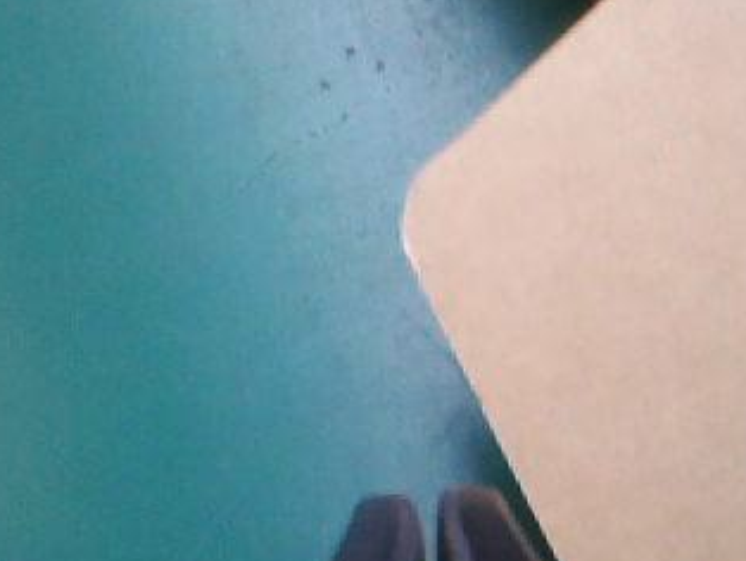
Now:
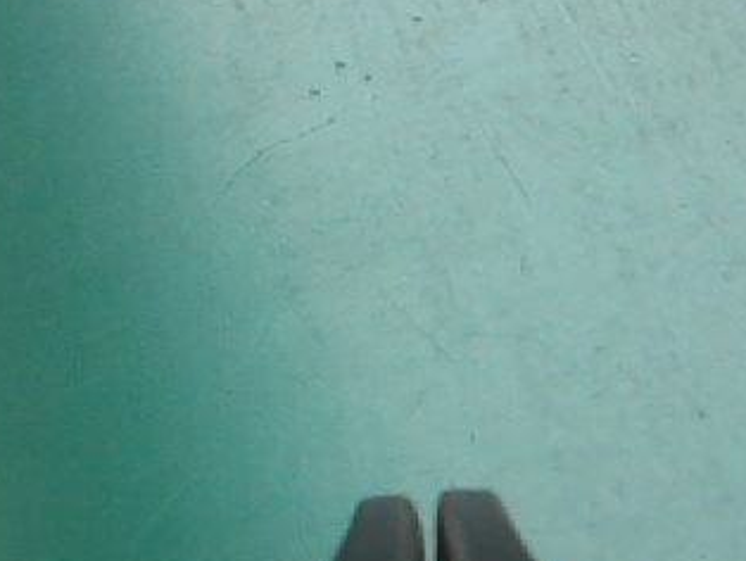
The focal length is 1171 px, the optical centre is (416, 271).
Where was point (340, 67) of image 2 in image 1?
[351, 54]
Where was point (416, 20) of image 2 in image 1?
out of view
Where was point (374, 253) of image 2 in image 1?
[395, 269]
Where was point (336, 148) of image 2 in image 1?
[350, 149]
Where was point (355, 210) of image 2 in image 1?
[373, 221]
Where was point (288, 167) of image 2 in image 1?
[302, 172]
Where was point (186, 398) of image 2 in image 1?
[212, 433]
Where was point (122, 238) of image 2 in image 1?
[135, 257]
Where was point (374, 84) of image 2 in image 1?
[386, 73]
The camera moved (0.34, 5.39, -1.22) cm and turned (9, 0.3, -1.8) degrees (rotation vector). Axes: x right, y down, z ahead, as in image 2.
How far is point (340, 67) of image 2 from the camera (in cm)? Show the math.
Same point in image 1: (351, 54)
Lens distortion: small
With the camera's turn undone = (351, 54) rotated by (-9, -0.3, 1.8) degrees = (350, 238)
Disparity in y = 238 - 67 = 171 px
Pixels from centre = 238 - 271 = -33 px
Depth = (focal length · move down - pixels from centre · move ahead) / disparity = (1171 · 5.39 - (-33) · (-1.22)) / 171 = (6311.69 - 40.26) / 171 = 6271.43 / 171 = 36.7 cm
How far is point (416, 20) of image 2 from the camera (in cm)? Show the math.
Same point in image 1: out of view, so can't triangulate
Depth ≈ 37.4 cm
